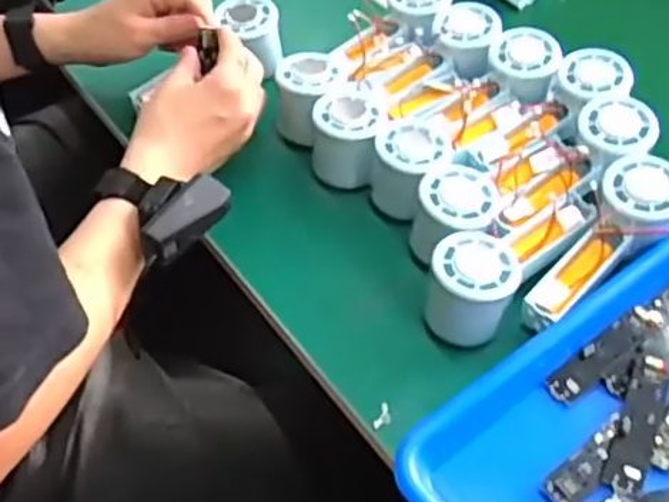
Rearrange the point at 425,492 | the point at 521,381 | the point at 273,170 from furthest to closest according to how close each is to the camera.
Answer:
the point at 273,170
the point at 521,381
the point at 425,492

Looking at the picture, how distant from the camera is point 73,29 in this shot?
66.5 cm

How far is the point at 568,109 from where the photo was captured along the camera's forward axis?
0.660 meters

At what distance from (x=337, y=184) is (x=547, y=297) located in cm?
19.4

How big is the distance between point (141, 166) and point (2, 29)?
0.681 feet

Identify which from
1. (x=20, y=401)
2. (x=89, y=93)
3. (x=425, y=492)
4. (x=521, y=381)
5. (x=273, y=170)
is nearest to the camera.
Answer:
(x=20, y=401)

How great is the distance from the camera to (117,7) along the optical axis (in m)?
0.659

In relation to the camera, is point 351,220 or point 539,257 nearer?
point 539,257

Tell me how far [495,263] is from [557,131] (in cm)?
17.4

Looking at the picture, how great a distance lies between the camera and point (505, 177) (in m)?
0.596

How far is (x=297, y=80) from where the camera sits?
2.163 feet

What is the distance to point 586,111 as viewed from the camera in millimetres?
628

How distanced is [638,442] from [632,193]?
0.601 ft

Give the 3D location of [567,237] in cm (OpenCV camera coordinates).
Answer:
(16.9, -1.1, 58.4)

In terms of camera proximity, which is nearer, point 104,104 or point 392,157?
point 392,157

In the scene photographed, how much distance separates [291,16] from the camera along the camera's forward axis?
1445 millimetres

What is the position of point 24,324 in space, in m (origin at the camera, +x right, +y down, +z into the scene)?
(-0.139, 0.032, 0.365)

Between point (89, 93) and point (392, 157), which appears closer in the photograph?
point (392, 157)

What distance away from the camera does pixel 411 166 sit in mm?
592

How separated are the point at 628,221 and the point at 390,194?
17.5cm

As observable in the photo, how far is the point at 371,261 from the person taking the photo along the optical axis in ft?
2.027

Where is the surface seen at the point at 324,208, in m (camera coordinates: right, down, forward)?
(-0.008, -0.035, 0.653)

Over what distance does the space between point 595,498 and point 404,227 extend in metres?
0.239
